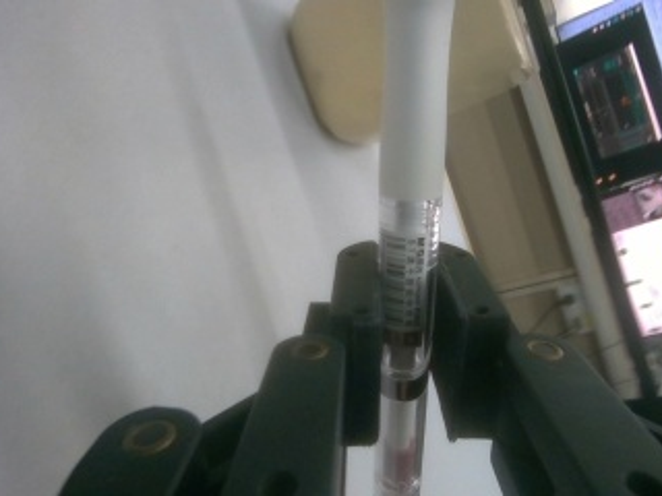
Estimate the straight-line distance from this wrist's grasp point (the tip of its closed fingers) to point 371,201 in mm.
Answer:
182

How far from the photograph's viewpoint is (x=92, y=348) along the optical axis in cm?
12.1

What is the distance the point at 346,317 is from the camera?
0.249ft

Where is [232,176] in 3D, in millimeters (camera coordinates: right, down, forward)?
(-39, -29, 184)

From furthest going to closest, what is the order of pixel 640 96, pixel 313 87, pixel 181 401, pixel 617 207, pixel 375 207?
pixel 617 207 → pixel 640 96 → pixel 375 207 → pixel 313 87 → pixel 181 401

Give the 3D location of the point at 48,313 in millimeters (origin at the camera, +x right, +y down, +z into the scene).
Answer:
(-69, 16, 115)

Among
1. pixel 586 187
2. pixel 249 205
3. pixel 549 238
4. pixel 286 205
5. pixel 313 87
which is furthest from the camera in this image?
pixel 549 238

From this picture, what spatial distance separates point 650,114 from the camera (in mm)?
1297

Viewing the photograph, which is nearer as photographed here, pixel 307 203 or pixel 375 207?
pixel 307 203

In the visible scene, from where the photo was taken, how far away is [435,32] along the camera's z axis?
7.2 cm

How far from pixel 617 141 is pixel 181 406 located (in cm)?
158.8

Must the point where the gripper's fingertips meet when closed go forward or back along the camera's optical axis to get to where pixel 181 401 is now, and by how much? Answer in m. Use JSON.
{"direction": "forward", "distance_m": 0.026}

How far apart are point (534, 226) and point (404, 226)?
1.654 metres

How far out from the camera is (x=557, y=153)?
4.568 feet

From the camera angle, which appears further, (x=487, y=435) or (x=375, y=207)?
(x=375, y=207)

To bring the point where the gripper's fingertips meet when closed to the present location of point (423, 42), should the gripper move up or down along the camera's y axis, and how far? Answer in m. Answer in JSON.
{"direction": "up", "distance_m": 0.042}

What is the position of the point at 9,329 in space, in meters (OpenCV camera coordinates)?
(-0.073, 0.019, 0.107)

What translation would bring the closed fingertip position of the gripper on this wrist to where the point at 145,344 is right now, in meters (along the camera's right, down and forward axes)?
(-0.070, 0.019, 0.022)

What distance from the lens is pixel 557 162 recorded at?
55.11 inches

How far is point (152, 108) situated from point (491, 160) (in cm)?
159.7

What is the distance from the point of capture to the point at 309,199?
8.93 inches

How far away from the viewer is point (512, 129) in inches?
60.30

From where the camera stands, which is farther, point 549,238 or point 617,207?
point 549,238

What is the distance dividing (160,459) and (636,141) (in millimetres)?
1642

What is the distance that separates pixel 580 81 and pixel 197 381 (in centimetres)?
157.3

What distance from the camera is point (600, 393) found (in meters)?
0.058

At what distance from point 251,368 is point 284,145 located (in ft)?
0.363
